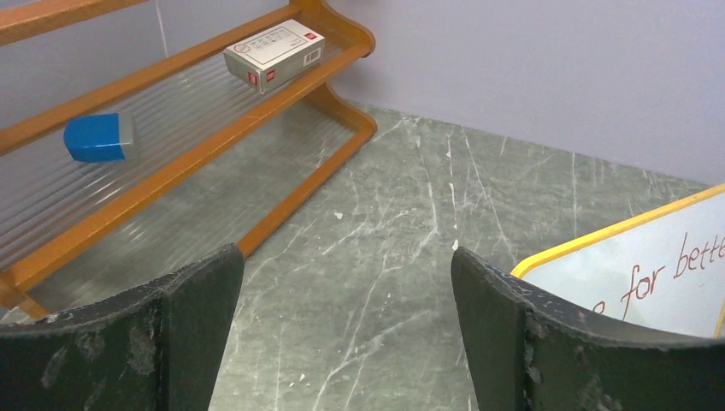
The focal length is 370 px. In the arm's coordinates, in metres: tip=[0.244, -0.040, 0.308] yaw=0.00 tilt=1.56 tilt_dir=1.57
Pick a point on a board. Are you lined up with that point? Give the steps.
Board: pixel (640, 271)
Spot straight below the gripper: (289, 400)
Error right in the picture ≈ 0.269 m
Error up in the picture ≈ 0.073 m
Picture right, in the arm's axes = (cos(yaw), sin(yaw)) = (cos(0.00), sin(0.00)) = (1.000, 0.000)
Picture up, in the arm's axes = (-sin(yaw), cos(yaw)) = (0.000, 1.000)
Move = error right * picture right + error up * picture up = 0.269 * (1.000, 0.000) + 0.073 * (0.000, 1.000) = (0.269, 0.073) m
Target = tip + move = (0.244, -0.040) + (0.269, 0.073) = (0.513, 0.033) m
Length of the move = sqrt(0.269^2 + 0.073^2) = 0.279 m
Lined up (within 0.02 m)? 0.279 >= 0.02, so no
